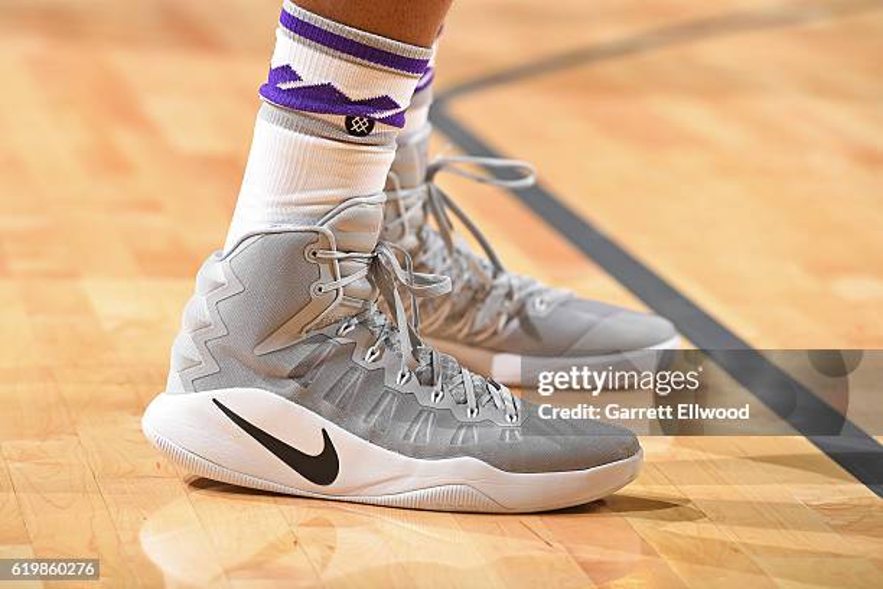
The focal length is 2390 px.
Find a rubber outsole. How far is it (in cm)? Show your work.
Pixel: (397, 495)
Edge pixels: (146, 435), (626, 482)
Apparent span = √((626 − 146)² + (482 − 435)²) = 482 px
True span ≈ 31.5 cm
Distance = focal length × true span ÷ apparent span = 2390 × 31.5 ÷ 482 = 156.2 cm
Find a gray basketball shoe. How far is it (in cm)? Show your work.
Pixel: (358, 386)
Edge pixels: (185, 321), (622, 485)
Apparent span = √((622 − 185)² + (485 − 321)²) = 467 px
True span ≈ 30.5 cm
Distance = focal length × true span ÷ apparent span = 2390 × 30.5 ÷ 467 = 156.1 cm
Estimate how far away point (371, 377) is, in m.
1.57
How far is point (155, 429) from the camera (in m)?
1.58
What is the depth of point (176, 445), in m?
1.57
